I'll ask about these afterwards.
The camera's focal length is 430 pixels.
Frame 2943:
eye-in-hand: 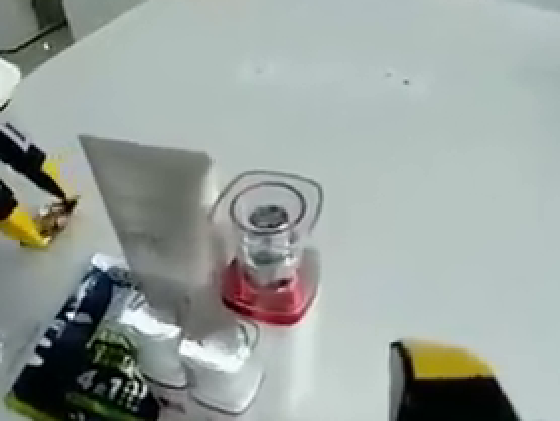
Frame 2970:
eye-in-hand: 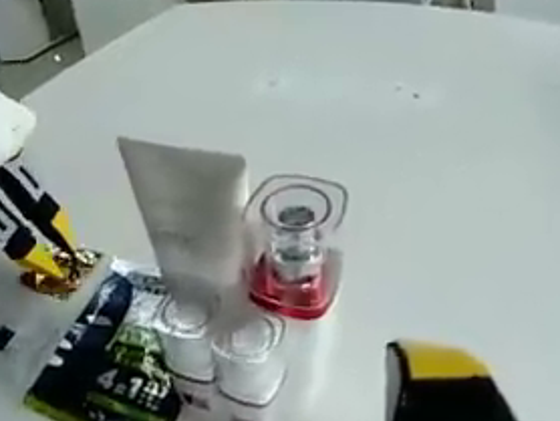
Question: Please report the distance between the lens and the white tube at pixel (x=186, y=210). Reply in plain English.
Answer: About 17.5 cm.

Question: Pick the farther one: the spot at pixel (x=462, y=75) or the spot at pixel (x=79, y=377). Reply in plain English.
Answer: The spot at pixel (x=462, y=75), I'd say.

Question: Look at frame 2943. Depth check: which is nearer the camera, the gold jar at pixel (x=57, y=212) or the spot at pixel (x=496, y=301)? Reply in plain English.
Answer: That would be the spot at pixel (x=496, y=301).

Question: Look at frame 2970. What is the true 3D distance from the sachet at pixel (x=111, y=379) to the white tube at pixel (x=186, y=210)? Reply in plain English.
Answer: It comes to 17.2 cm.

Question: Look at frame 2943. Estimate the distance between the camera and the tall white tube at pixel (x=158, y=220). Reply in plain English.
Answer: Looks like 16.3 cm.

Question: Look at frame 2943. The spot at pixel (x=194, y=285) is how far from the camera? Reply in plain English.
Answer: About 17.9 cm from the camera.

